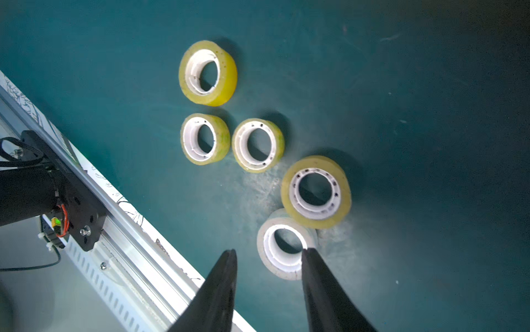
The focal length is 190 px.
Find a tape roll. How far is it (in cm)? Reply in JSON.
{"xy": [205, 52], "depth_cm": 15.8}
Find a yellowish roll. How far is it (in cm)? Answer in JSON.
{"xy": [197, 120], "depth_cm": 16.7}
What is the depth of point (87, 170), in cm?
24.9
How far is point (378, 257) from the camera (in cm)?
13.8
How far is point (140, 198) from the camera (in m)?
0.219
